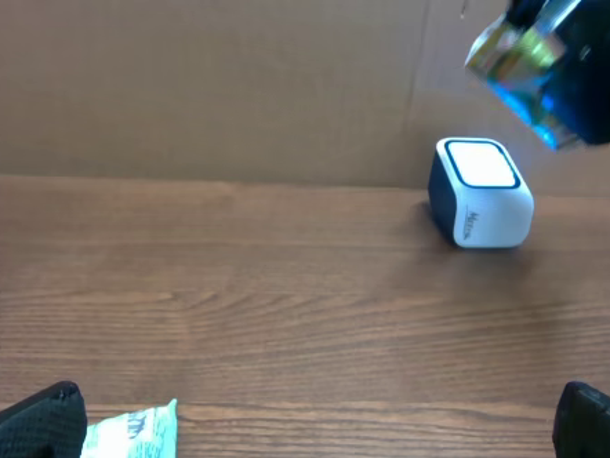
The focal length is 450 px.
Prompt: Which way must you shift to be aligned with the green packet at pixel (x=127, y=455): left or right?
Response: Left.

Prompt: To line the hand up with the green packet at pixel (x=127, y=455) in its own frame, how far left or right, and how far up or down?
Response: 94 millimetres left / 124 millimetres down.

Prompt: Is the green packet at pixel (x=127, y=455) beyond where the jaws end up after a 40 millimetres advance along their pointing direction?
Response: yes

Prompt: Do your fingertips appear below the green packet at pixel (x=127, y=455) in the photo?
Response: No.

